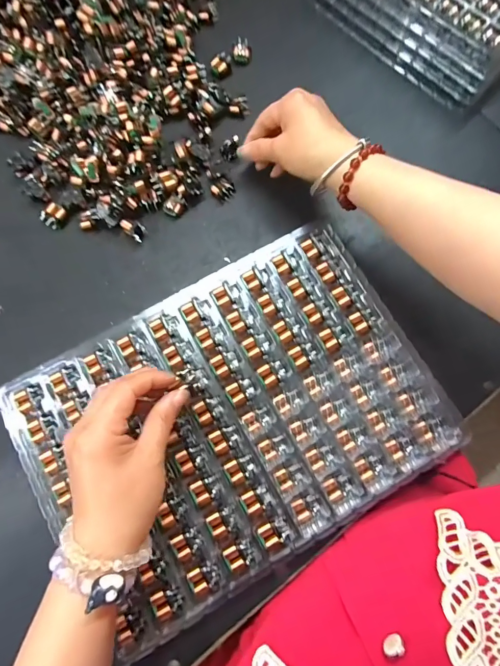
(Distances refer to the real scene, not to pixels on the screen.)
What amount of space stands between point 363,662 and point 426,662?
29 millimetres

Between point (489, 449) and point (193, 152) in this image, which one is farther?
point (489, 449)

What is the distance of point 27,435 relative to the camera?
1.009ft

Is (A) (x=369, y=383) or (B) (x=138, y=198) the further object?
(B) (x=138, y=198)

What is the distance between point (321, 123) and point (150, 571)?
1.282 feet

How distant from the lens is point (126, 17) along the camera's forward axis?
1.345 ft

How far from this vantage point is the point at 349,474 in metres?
0.312

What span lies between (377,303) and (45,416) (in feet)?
1.011

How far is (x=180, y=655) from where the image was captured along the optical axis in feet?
0.977

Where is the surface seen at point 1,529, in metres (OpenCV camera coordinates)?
(-0.216, 0.171, 0.317)

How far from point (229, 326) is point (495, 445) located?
1038mm

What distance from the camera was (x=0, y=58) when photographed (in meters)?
0.375

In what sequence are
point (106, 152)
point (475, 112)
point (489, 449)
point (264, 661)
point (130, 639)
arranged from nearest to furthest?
point (264, 661) < point (130, 639) < point (106, 152) < point (475, 112) < point (489, 449)

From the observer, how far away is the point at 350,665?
0.181 m

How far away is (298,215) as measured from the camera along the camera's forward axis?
15.32 inches

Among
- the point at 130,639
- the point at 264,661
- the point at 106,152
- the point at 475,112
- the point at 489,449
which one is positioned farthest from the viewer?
the point at 489,449

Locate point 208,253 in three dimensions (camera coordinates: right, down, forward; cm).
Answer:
(-4.3, -8.2, 37.9)

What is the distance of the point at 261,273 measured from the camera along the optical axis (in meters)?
0.343

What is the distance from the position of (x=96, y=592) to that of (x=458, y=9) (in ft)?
1.963

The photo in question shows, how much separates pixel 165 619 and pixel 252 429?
15.4cm

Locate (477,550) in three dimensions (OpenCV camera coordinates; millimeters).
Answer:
(121, 116, 194)

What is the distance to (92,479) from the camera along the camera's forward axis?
0.216m

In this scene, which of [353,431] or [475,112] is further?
[475,112]
